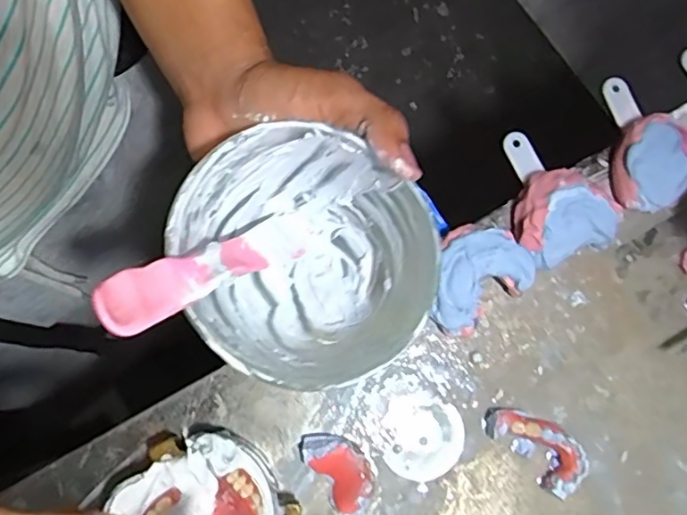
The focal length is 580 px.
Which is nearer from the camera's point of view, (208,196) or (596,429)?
(208,196)

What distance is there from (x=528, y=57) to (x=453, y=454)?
1.177 metres

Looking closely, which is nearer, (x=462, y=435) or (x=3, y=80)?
(x=3, y=80)

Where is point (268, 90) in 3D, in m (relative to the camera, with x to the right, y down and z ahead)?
(-0.039, -0.085, 0.296)

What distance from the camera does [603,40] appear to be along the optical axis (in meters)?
1.393

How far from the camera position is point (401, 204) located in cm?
30.3

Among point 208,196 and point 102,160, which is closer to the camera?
point 208,196

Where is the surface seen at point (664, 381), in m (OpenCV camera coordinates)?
(0.223, 0.087, 0.403)

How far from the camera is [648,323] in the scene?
411 mm

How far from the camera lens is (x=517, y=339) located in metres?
0.408

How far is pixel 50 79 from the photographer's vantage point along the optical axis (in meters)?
0.305

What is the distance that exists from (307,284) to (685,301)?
271mm

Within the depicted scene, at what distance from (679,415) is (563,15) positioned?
1313mm

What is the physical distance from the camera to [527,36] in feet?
4.452

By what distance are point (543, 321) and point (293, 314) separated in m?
0.182

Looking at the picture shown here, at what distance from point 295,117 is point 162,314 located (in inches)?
4.67

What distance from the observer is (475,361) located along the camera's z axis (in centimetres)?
40.2

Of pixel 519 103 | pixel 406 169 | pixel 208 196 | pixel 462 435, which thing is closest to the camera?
pixel 406 169

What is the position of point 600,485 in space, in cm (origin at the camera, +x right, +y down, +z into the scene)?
(17.3, 15.4, 39.1)

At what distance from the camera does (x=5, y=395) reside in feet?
1.953

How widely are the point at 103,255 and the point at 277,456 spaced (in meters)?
0.216

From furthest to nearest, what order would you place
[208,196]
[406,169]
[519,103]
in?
[519,103] > [208,196] > [406,169]

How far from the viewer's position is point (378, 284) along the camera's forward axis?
0.339m
